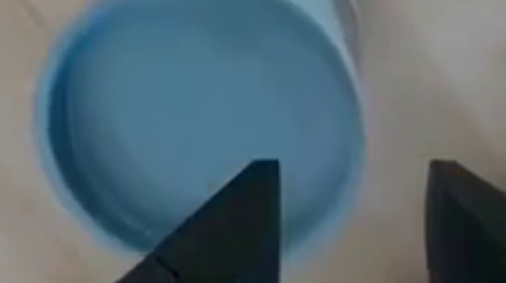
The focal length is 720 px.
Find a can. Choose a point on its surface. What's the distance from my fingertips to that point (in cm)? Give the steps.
Where the fingertips would meet: at (364, 180), depth ≈ 10.9 cm
Can: at (201, 116), depth ≈ 13.7 cm
Ahead = object depth - fingertip depth = 13.7 - 10.9 = 2.8 cm
Right of the fingertips ≈ -2.8 cm
Down from the fingertips ≈ -0.7 cm
Straight-line distance = √(ahead² + right² + down²) = √(2.8² + (-2.8)² + (-0.7)²) = 4.0 cm
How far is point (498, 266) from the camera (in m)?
0.082
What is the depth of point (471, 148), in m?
0.221
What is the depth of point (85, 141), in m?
0.141
